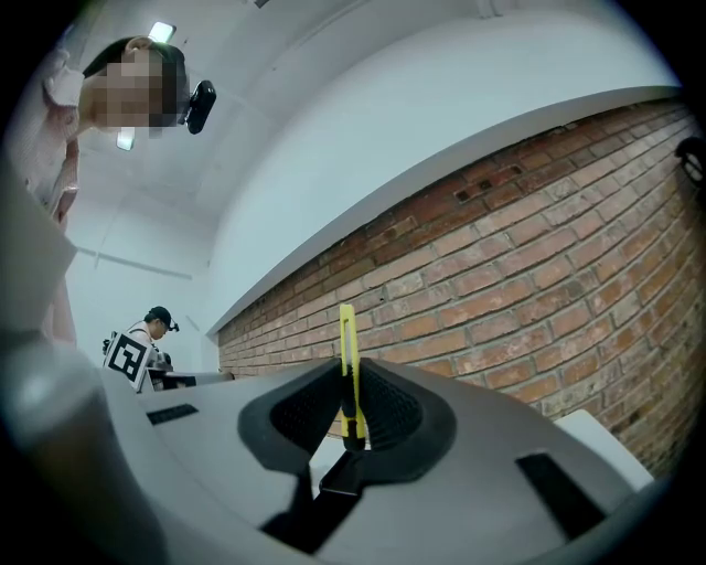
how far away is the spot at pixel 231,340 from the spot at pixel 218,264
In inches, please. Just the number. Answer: 30.0
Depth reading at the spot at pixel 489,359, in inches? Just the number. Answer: 11.6
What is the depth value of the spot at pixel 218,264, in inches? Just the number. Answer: 54.9
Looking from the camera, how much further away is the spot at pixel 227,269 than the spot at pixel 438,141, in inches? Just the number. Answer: 30.9
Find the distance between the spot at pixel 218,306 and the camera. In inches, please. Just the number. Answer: 43.9
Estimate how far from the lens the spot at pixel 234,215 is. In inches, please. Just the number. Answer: 55.6
